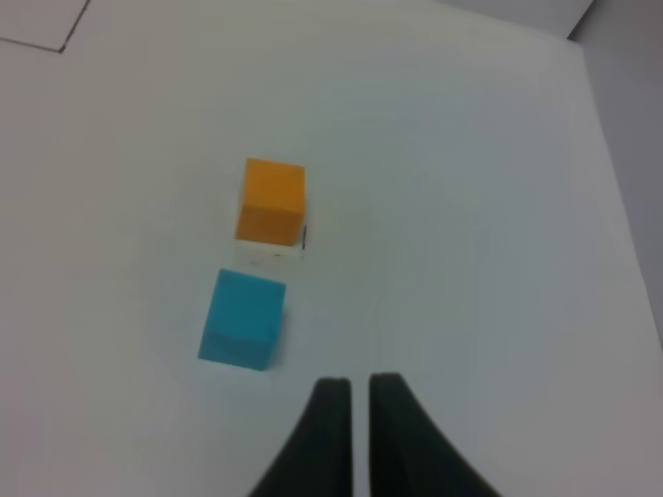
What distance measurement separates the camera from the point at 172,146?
0.468m

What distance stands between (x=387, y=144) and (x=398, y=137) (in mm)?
16

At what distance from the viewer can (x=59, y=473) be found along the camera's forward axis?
1.046ft

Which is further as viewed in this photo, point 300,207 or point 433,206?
point 433,206

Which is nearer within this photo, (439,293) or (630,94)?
(439,293)

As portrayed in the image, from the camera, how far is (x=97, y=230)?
1.339ft

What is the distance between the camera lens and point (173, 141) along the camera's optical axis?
18.56 inches

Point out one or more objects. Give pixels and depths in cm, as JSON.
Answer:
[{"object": "orange cube", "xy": [272, 201], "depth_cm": 40.7}]

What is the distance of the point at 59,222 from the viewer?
0.404 m

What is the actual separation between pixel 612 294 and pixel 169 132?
370 mm

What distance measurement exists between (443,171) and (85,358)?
32.3cm

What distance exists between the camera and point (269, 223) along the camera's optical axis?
417 mm

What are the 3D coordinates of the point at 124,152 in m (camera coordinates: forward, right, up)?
(0.452, -0.149, 0.069)

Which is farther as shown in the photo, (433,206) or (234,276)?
(433,206)

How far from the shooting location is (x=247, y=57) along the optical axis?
21.77 inches

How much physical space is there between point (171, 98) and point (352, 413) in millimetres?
282

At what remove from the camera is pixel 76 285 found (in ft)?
1.252

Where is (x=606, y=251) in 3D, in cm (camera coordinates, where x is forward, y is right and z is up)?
(53.8, 23.1, -0.1)
